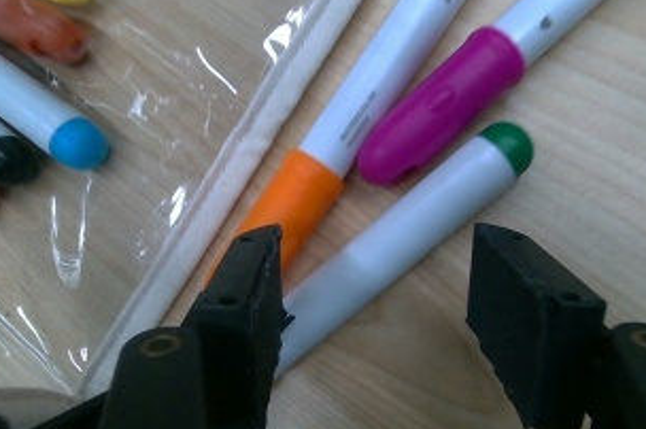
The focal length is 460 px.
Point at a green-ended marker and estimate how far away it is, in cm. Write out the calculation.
Pixel: (419, 221)
Opposite edges: (366, 232), (401, 275)
Apparent size = √((401 − 366)² + (275 − 232)²) = 55 px
Physical size ≈ 1.3 cm
Distance from the camera = focal length × physical size / apparent size = 460 × 1.3 / 55 = 10.9 cm
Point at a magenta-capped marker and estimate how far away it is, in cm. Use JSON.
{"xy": [445, 100], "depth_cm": 11.3}
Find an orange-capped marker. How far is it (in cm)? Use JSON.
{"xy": [307, 190], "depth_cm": 11.6}
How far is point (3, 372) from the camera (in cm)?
13.6
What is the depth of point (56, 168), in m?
0.143
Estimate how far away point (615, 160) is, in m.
0.117
